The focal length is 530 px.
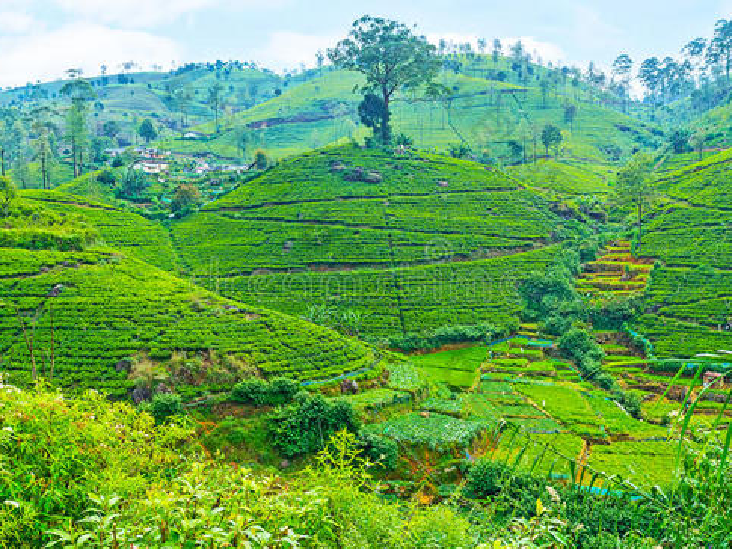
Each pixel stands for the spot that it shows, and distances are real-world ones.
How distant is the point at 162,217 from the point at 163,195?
11203 mm

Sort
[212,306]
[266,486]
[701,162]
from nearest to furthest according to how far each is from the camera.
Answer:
[266,486] → [212,306] → [701,162]

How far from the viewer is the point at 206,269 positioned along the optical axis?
177ft

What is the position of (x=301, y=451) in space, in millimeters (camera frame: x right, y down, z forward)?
(-3154, 8610, 25710)

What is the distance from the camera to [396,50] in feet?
261

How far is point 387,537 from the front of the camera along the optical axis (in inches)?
228

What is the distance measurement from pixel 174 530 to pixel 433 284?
48963mm

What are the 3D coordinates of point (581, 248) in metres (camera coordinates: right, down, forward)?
(23.63, -2.90, 57.76)

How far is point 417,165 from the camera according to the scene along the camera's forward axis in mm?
75355

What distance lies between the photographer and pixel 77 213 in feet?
189

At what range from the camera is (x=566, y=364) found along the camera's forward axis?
41.5 meters

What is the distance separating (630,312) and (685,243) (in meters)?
15.0

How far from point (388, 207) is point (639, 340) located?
32.8m

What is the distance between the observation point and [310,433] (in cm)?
2591

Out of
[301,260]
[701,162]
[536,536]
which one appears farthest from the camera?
[701,162]

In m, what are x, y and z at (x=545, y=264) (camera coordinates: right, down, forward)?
(18.86, -1.04, 55.43)

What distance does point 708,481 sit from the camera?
4.43 m

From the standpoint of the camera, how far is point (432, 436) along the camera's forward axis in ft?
89.0

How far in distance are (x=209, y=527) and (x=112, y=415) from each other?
17.7ft

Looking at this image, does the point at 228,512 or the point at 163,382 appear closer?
the point at 228,512

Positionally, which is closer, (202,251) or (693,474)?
(693,474)

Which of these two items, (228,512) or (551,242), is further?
(551,242)

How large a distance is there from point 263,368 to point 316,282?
21491 mm
